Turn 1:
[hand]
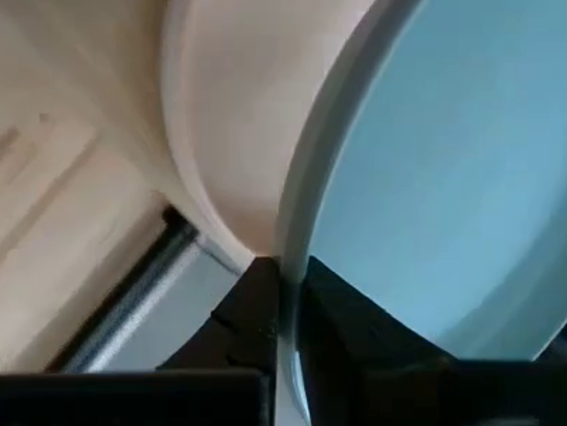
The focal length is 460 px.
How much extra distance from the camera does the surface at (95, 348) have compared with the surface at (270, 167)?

~15.1 cm

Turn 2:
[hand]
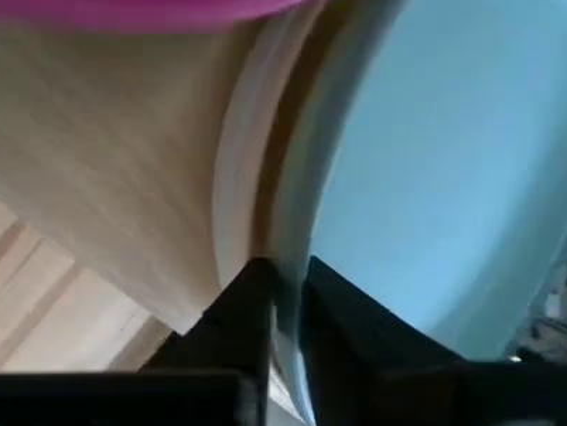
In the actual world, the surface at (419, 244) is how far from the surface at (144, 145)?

~10.2 cm

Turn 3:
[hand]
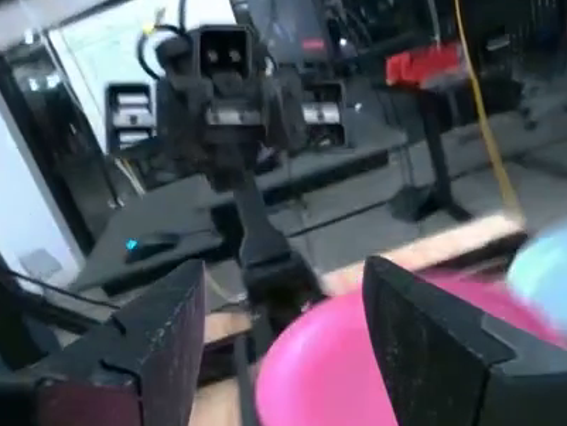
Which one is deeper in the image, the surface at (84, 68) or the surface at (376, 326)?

the surface at (84, 68)

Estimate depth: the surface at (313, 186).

~95.5 cm

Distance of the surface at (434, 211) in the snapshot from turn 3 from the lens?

~279.2 cm

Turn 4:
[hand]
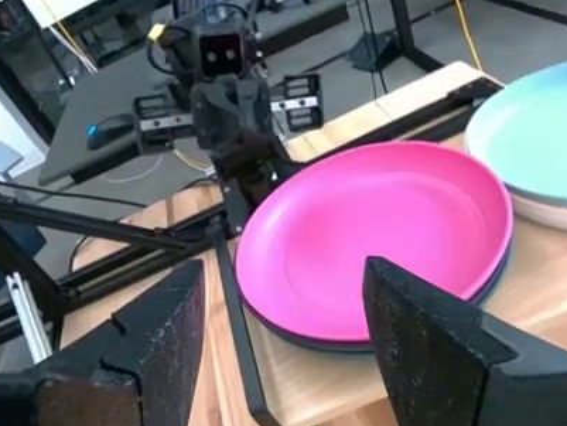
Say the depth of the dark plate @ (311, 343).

~29.3 cm

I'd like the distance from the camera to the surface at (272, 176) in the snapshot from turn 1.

~20.2 cm

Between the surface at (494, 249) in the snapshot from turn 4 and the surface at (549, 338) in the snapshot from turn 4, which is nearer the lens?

the surface at (494, 249) in the snapshot from turn 4

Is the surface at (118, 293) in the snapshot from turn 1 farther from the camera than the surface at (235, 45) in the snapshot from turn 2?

yes

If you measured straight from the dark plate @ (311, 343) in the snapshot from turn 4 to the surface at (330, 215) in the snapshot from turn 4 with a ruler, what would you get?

~12.6 cm

